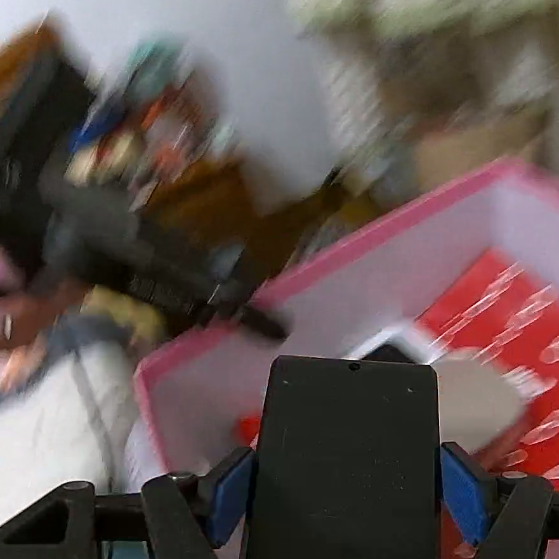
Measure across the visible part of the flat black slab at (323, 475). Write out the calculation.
Actual size: about 4.8 cm
Endpoints: (252, 472), (439, 480)
Size in the image = sqrt((439 - 252)^2 + (480 - 472)^2) = 187 px
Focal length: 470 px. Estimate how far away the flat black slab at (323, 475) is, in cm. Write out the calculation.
Depth = focal length * actual size / size in the image = 470 * 4.8 / 187 = 12.1 cm
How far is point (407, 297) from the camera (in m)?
0.350
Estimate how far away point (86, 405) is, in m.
0.767
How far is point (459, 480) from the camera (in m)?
0.109
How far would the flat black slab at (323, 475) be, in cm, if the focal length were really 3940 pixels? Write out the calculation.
Depth = focal length * actual size / size in the image = 3940 * 4.8 / 187 = 101.1 cm
